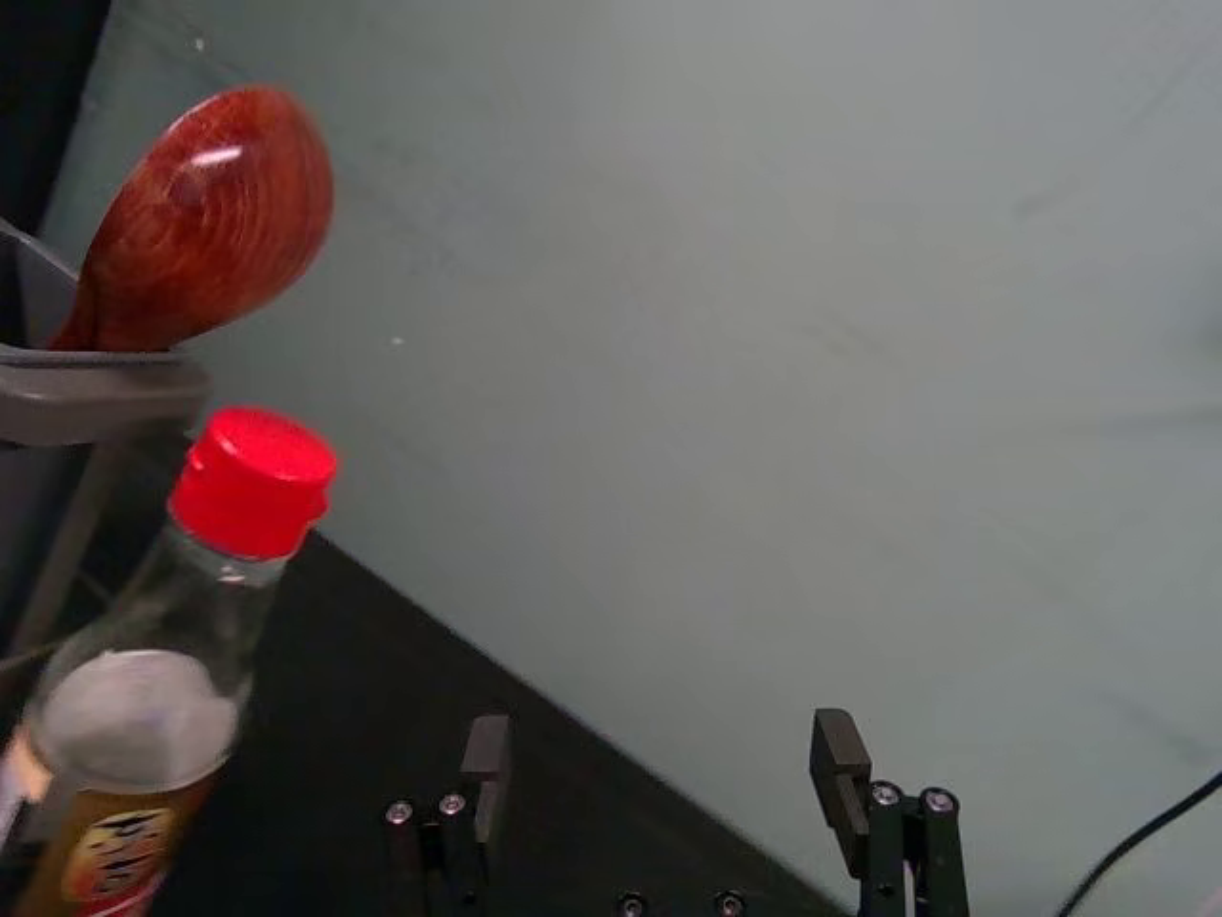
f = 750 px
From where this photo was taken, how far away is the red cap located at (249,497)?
16.0 cm
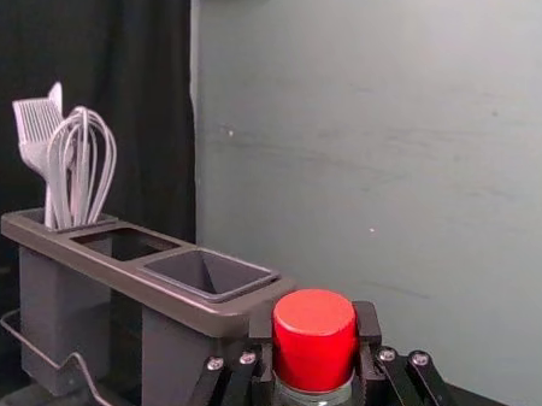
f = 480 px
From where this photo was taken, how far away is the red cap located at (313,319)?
13.8 cm
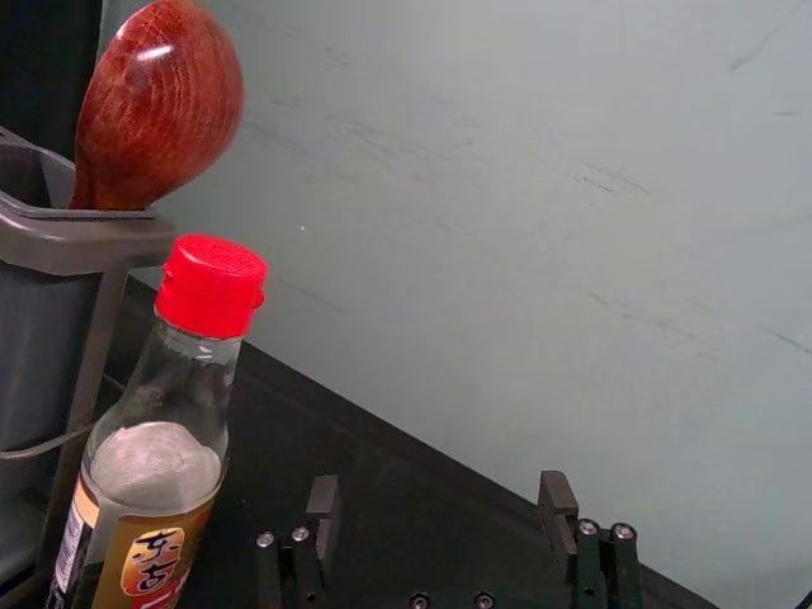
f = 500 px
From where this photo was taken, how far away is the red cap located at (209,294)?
14.7 cm
